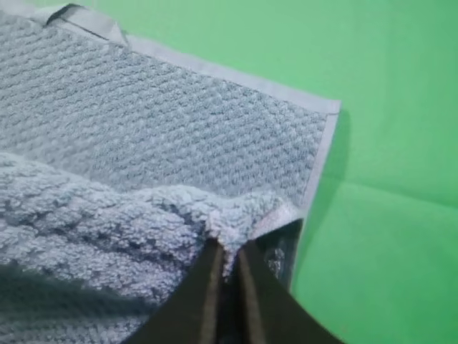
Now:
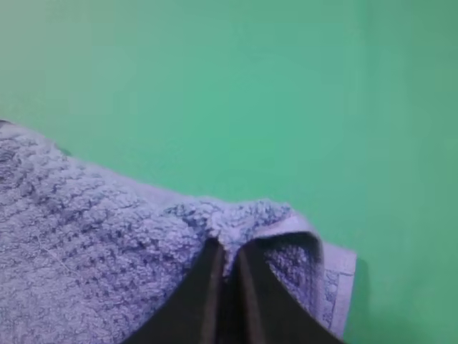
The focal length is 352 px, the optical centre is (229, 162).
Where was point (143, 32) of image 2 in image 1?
out of view
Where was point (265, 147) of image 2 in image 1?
[274, 31]
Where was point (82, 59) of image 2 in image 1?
out of view
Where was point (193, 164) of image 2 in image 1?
[220, 43]
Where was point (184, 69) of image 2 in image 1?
out of view
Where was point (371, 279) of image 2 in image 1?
[351, 125]
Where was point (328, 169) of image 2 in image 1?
[323, 48]
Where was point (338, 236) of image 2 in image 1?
[328, 95]
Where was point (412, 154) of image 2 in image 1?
[387, 37]
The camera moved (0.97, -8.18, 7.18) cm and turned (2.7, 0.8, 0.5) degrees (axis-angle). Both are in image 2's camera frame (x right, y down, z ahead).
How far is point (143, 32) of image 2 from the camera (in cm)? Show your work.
Match in image 1: out of view, so can't triangulate
Depth ~ 23.0 cm
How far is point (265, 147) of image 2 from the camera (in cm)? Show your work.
Match in image 1: (274, 31)
Lens distortion: small
Corrected for the turn = (274, 31) rotated by (-2.7, -0.8, -0.5) degrees = (267, 49)
Parallax in y = 49 - 147 = -98 px
Pixels from centre = 49 - 162 = -113 px
Depth = (focal length * move down - pixels from centre * move ahead) / parallax = (352 * (-8.18) - (-113) * 7.18) / (-98) = (-2879.36 - (-811.34)) / (-98) = -2068.02 / (-98) = 21.1 cm
